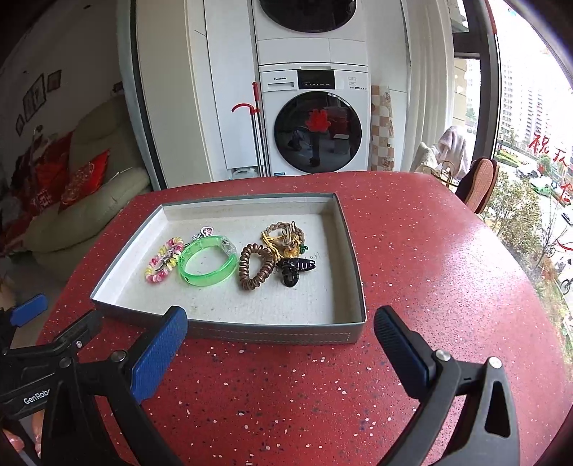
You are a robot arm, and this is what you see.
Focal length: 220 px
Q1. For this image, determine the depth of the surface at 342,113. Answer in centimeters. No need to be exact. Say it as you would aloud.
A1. One hundred seven centimetres.

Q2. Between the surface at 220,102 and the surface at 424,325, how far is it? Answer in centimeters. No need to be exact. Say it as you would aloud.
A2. One hundred thirty centimetres.

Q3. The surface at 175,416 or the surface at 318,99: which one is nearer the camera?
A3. The surface at 175,416.

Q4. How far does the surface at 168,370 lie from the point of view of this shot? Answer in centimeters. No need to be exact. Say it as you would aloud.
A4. Fifteen centimetres.

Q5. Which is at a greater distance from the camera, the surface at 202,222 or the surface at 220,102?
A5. The surface at 220,102.

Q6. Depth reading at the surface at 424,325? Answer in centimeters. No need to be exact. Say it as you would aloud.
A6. Seventeen centimetres.

